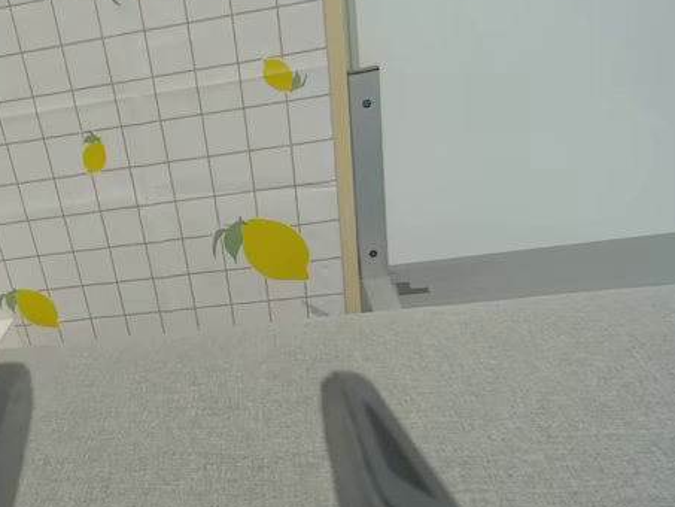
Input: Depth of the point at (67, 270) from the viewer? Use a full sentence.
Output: The range from the camera to the point at (67, 270) is 37.0 inches.
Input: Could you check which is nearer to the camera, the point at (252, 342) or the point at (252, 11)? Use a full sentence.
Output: Of the point at (252, 342) and the point at (252, 11), the lower depth value goes to the point at (252, 342).
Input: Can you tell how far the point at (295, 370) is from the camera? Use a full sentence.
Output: The point at (295, 370) appears at a camera distance of 15.4 inches.
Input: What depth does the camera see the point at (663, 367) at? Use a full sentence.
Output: The depth of the point at (663, 367) is 14.7 inches.
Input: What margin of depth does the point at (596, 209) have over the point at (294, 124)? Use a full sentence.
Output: Compared with the point at (294, 124), the point at (596, 209) is farther from the lens by 10.9 inches.
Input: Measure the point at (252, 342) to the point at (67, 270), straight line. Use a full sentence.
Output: Between the point at (252, 342) and the point at (67, 270), the distance is 23.4 inches.
